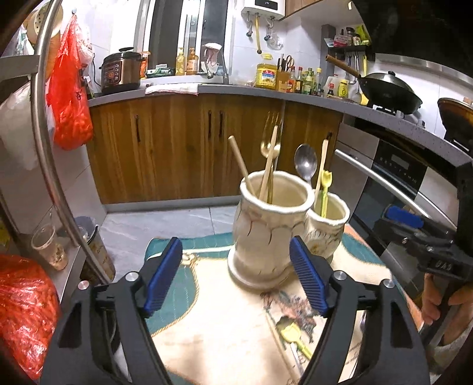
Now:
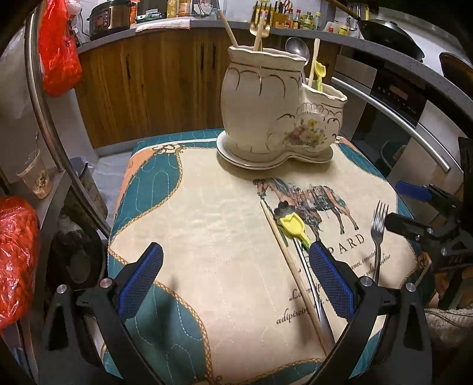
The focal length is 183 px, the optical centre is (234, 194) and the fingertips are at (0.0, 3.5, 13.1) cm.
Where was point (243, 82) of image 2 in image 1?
[254, 230]
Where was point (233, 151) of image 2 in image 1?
[243, 271]
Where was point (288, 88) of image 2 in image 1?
[295, 232]
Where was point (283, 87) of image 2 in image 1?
[290, 233]
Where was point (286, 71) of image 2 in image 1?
[295, 220]
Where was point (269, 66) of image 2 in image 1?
[278, 219]
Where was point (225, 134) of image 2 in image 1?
[236, 256]
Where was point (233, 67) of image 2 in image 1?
[245, 211]
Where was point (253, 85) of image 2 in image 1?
[264, 236]
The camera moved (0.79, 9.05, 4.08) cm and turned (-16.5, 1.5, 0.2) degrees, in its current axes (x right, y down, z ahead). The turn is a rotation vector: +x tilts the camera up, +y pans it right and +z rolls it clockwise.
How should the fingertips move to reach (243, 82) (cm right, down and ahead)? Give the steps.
Same point in image 1: (254, 230)
Lens distortion: too large to triangulate
Depth: about 15.2 cm
Right of the camera: about 0.8 cm
Down from the camera: about -10.8 cm
From the fingertips = (right, down, depth) - fingertips = (0.8, -10.8, 15.2) - (0.0, 3.5, 13.1) = (0.8, -14.3, 2.1) cm
If I closed now, would that point be between the fingertips? no
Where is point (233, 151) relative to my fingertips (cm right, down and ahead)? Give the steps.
Same point in image 1: (243, 271)
Lens distortion: too large to triangulate
Depth: about 22.7 cm
Right of the camera: about -0.1 cm
Down from the camera: about -5.5 cm
From the fingertips = (right, down, depth) - fingertips = (-0.1, -5.5, 22.7) - (0.0, 3.5, 13.1) = (-0.1, -9.0, 9.6) cm
If I closed now, would that point be between the fingertips? no
